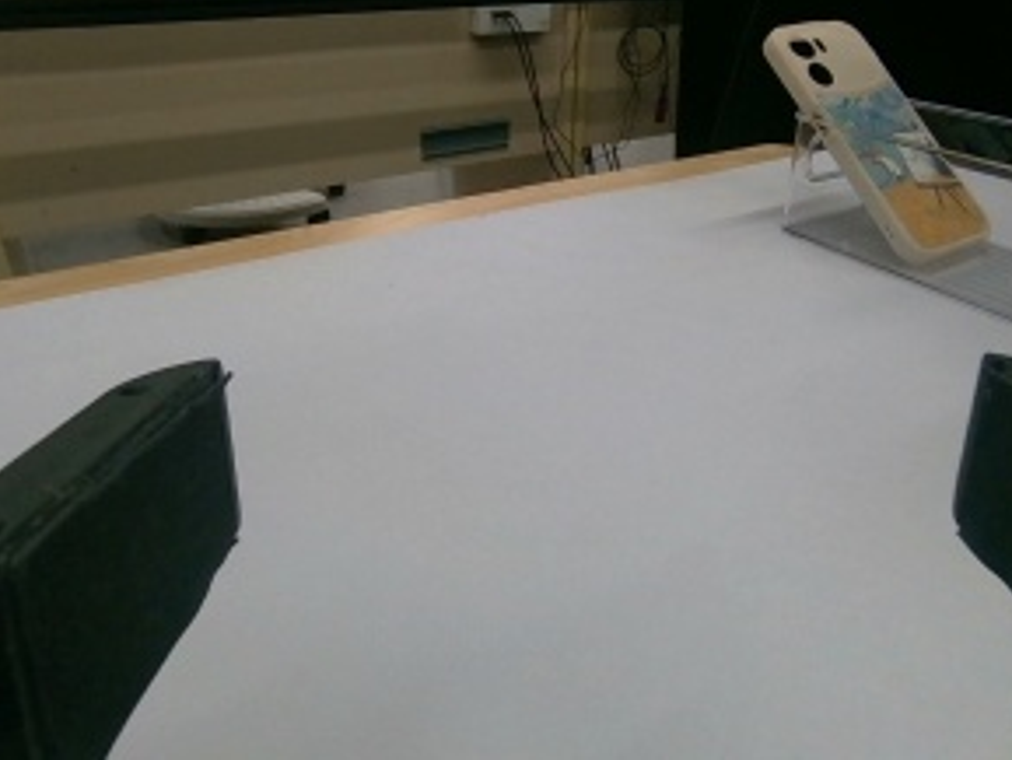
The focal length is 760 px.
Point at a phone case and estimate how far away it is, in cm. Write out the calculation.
Pixel: (919, 201)
Opposite edges: (800, 25), (953, 252)
Size in pixels = √((953 - 800)² + (252 - 25)²) = 274 px
True size ≈ 16.7 cm
Depth = focal length × true size / size in pixels = 760 × 16.7 / 274 = 46.3 cm
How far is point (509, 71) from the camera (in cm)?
162.1
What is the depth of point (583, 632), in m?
0.207
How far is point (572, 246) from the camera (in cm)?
45.9
